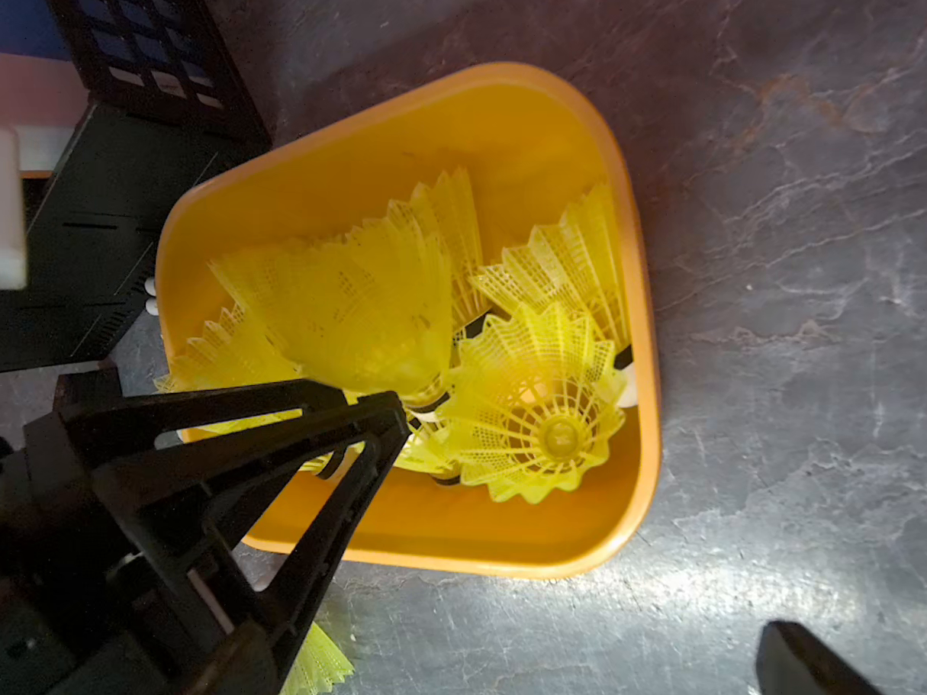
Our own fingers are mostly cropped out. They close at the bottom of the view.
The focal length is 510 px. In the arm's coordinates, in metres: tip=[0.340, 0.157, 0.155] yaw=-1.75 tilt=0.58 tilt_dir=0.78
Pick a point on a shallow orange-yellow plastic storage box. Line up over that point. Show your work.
Shallow orange-yellow plastic storage box: pixel (503, 121)
Spot straight below the gripper: (631, 504)
Error right in the image ≈ -0.057 m
Error up in the image ≈ 0.120 m
Image right, in the arm's axes = (cos(yaw), sin(yaw)) = (cos(-1.75), sin(-1.75)) = (-0.178, -0.984)
Image up, in the arm's axes = (-sin(yaw), cos(yaw)) = (0.984, -0.178)
Move = error right × image right + error up × image up = -0.057 × (-0.178, -0.984) + 0.120 × (0.984, -0.178) = (0.128, 0.035) m
New position = tip + move = (0.340, 0.157) + (0.128, 0.035) = (0.468, 0.192) m
Distance to move = √(0.128² + 0.035²) = 0.133 m
Lined up already (within 0.02 m)? 0.133 ≥ 0.02, so no
